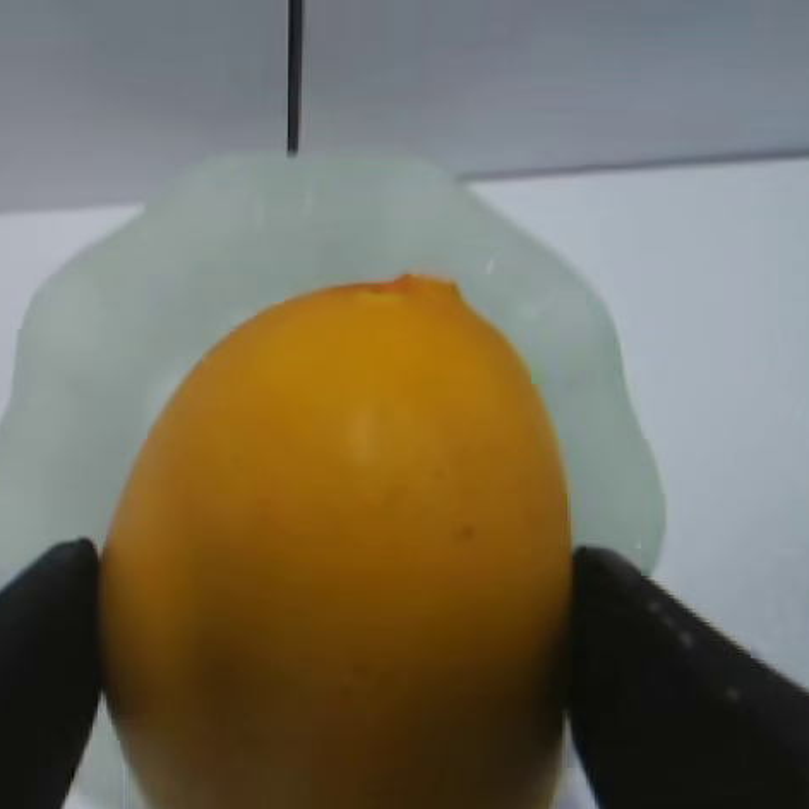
end effector tip to the plate at (x=72, y=413) distance:
17.9 cm
wrist frame vert delta from the tool axis to the mango at (x=340, y=564):
up by 2.6 cm
estimated depth of the mango at (x=340, y=564):
8.9 cm
